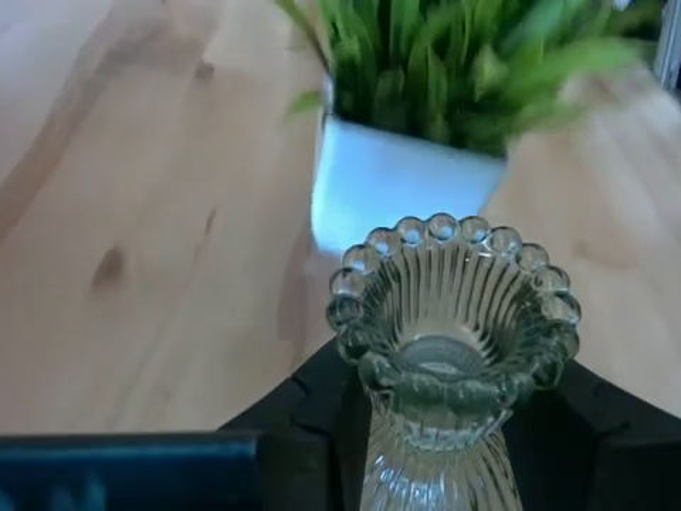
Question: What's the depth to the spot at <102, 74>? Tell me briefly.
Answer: Approximately 24.9 cm.

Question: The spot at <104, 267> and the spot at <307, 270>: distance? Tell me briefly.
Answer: ~7.5 cm

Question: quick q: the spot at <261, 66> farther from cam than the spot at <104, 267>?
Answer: yes

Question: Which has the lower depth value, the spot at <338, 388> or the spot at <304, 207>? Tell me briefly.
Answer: I'd say the spot at <338, 388>.

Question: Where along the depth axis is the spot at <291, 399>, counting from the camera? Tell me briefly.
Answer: That's 6.9 cm.

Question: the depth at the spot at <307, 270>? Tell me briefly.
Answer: Roughly 19.7 cm.

